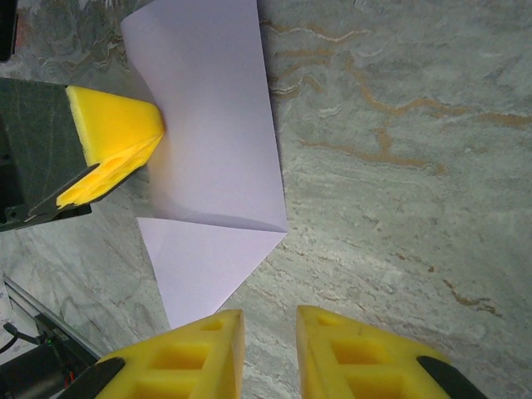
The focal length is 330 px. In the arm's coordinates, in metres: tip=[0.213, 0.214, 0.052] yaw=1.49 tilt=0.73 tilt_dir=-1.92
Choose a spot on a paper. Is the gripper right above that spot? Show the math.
Paper: pixel (194, 50)
Where the gripper would land: (337, 273)
Gap right in the picture ≈ -0.069 m
Gap up in the picture ≈ 0.086 m
Picture right, in the arm's axes = (cos(yaw), sin(yaw)) = (cos(1.49), sin(1.49)) = (0.081, 0.997)
Picture up, in the arm's axes = (-sin(yaw), cos(yaw)) = (-0.997, 0.081)
Move = gap right × picture right + gap up × picture up = -0.069 × (0.081, 0.997) + 0.086 × (-0.997, 0.081) = (-0.091, -0.062) m
New position = tip + move = (0.213, 0.214) + (-0.091, -0.062) = (0.122, 0.152) m
Length of the move = √((-0.091)² + (-0.062)²) = 0.110 m
Lined up (within 0.02 m)? 0.110 ≥ 0.02, so no
